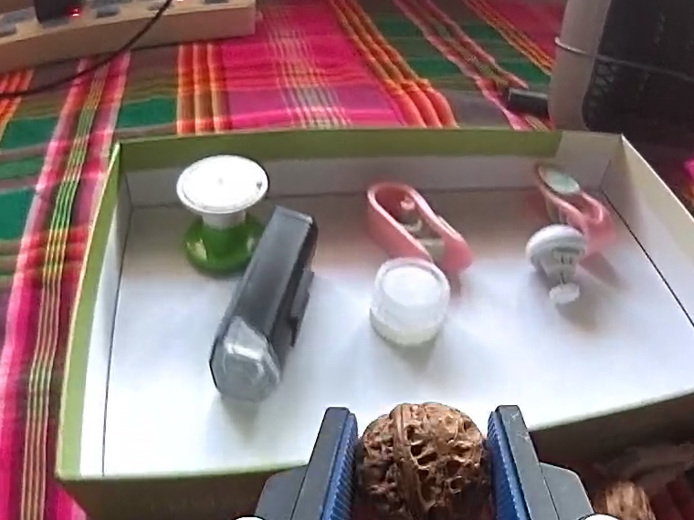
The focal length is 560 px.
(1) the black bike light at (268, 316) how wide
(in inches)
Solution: 0.9in wide.
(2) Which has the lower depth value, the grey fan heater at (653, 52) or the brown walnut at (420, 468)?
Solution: Closer: the brown walnut
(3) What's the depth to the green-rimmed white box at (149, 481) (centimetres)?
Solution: Close to 11.5cm.
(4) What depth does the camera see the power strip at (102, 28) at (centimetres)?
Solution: I'd estimate 32.0cm.
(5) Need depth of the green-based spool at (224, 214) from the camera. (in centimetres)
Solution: Looks like 18.7cm.
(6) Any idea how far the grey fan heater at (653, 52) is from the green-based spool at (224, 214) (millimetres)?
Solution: 238mm
